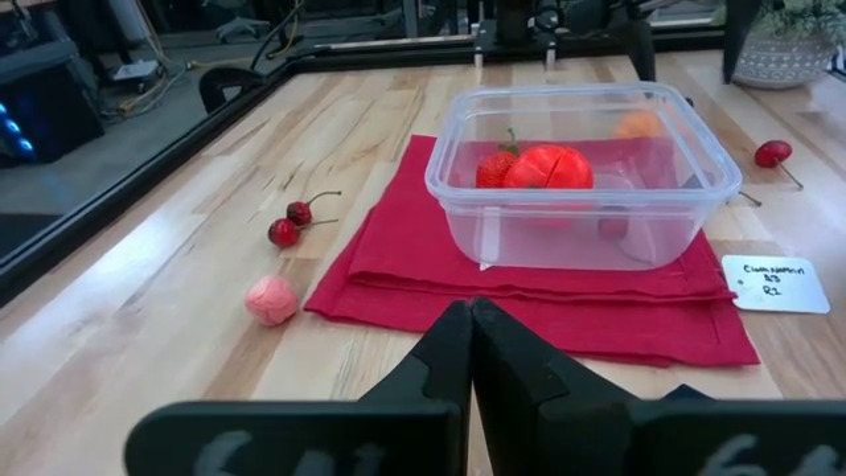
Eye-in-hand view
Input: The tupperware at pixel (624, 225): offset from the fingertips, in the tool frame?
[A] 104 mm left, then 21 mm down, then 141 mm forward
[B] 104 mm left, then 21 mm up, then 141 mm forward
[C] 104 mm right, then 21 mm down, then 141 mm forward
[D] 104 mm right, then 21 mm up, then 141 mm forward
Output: C
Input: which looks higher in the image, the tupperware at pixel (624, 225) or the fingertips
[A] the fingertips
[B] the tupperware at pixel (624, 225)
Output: B
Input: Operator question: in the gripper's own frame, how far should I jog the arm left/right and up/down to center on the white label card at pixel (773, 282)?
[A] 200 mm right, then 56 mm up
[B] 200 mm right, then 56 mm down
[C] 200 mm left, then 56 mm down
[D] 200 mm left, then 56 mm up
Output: B
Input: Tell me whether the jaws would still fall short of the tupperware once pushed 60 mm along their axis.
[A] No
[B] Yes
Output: B
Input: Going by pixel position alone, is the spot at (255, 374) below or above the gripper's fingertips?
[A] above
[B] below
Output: B
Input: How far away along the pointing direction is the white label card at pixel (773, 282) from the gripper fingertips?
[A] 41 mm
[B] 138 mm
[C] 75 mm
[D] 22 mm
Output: B
